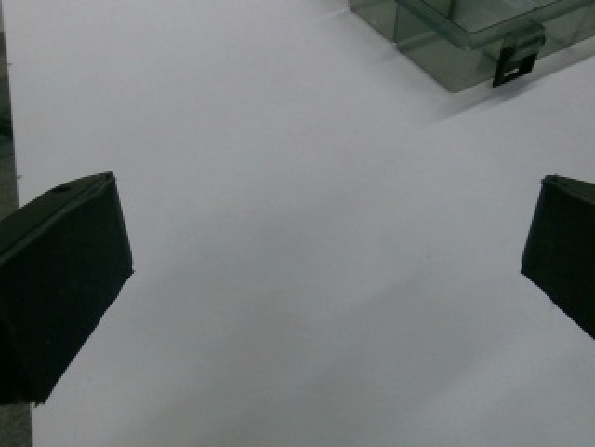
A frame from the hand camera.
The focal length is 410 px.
Input: Depth to the surface at <73, 209>, please.
[A] 153mm
[B] 35mm
[C] 321mm
[D] 73mm
Output: D
Input: What's the depth to the surface at <452, 153>?
[A] 218mm
[B] 463mm
[C] 103mm
Output: A
Input: Of the surface at <283, 390> and the surface at <0, 123>, which sits deeper in the scene?
[A] the surface at <283, 390>
[B] the surface at <0, 123>
Output: B
